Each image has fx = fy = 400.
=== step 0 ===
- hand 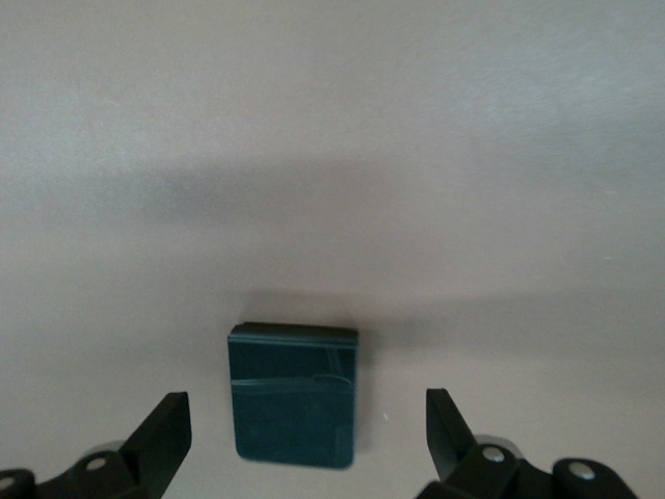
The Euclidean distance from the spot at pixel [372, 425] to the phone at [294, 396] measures five centimetres.
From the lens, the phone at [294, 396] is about twenty-two centimetres away.
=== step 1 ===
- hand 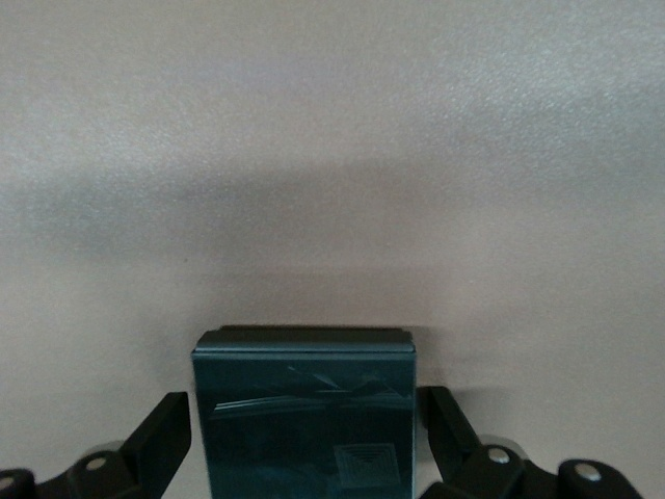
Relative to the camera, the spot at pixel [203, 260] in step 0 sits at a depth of twenty-two centimetres.
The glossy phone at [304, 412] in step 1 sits thirteen centimetres from the camera.
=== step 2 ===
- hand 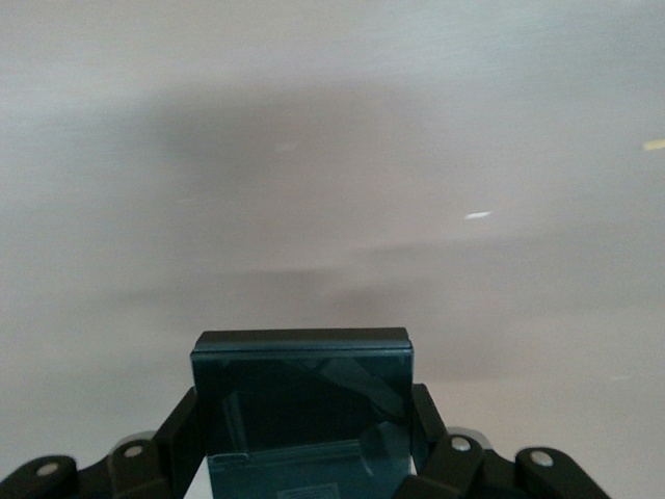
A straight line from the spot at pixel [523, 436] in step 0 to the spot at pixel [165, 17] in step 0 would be twenty-nine centimetres long.
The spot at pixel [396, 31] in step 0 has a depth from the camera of eighteen centimetres.
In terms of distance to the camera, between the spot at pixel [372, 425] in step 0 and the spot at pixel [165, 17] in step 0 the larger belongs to the spot at pixel [372, 425] in step 0.
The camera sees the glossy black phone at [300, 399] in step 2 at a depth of thirteen centimetres.
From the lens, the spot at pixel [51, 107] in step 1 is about thirteen centimetres away.
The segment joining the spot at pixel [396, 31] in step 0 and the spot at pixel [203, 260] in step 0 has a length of fifteen centimetres.
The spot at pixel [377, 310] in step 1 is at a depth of thirteen centimetres.
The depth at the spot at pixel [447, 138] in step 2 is eighteen centimetres.
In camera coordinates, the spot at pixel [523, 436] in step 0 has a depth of twenty-three centimetres.
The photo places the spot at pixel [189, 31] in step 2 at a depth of seventeen centimetres.
